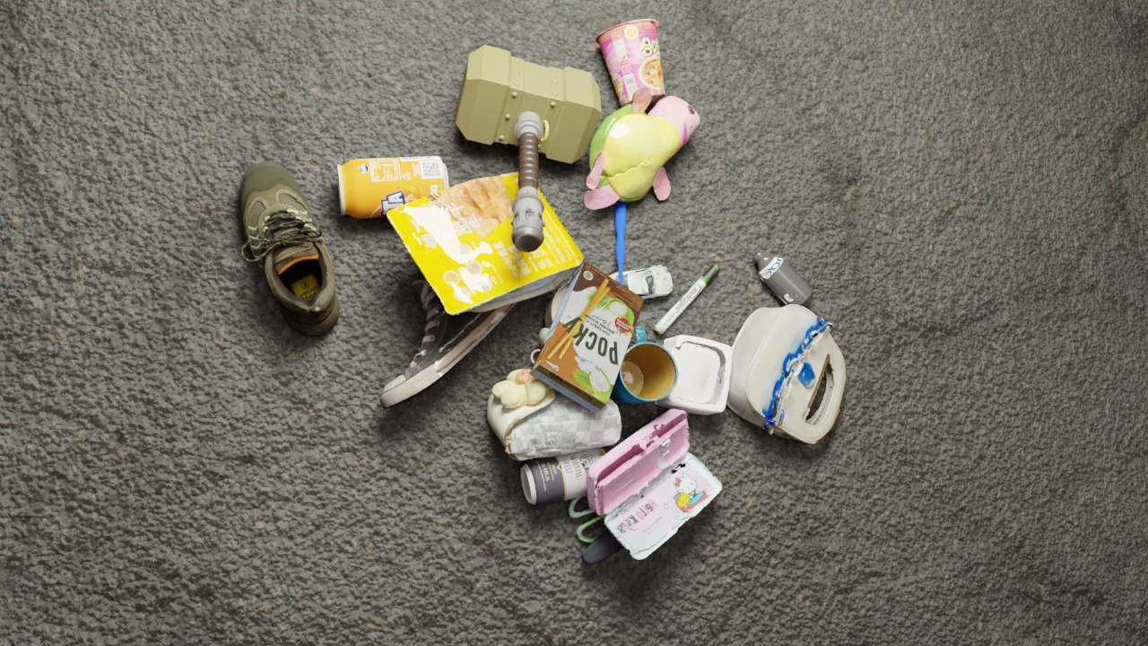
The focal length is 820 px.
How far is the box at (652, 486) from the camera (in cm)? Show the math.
Endpoints: (583, 559), (704, 464)
Physical size ≈ 21.1 cm
Size in pixels = √((704 - 583)² + (559 - 464)²) = 154 px
Depth = focal length × physical size / size in pixels = 820 × 21.1 / 154 = 112.4 cm
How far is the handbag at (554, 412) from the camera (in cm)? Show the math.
Endpoints: (486, 415), (620, 415)
Physical size ≈ 18.0 cm
Size in pixels = 620 - 486 = 134 px
Depth = focal length × physical size / size in pixels = 820 × 18.0 / 134 = 110.1 cm
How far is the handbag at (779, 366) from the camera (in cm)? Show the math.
Endpoints: (790, 304), (790, 438)
Physical size ≈ 20.1 cm
Size in pixels = 438 - 304 = 134 px
Depth = focal length × physical size / size in pixels = 820 × 20.1 / 134 = 123.0 cm
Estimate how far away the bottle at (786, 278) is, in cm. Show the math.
Endpoints: (755, 253), (805, 304)
Physical size ≈ 11.1 cm
Size in pixels = √((805 - 755)² + (304 - 253)²) = 71 px
Depth = focal length × physical size / size in pixels = 820 × 11.1 / 71 = 128.2 cm
